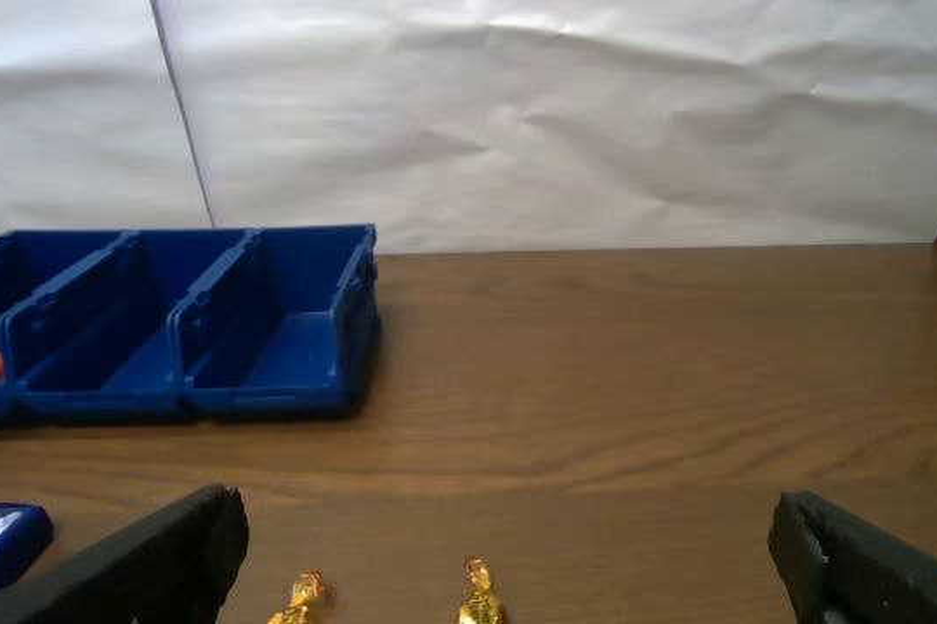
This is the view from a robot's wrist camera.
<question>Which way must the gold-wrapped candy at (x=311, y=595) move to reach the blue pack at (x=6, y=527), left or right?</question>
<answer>left</answer>
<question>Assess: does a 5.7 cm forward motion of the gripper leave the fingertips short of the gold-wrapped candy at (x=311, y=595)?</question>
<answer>Yep.</answer>
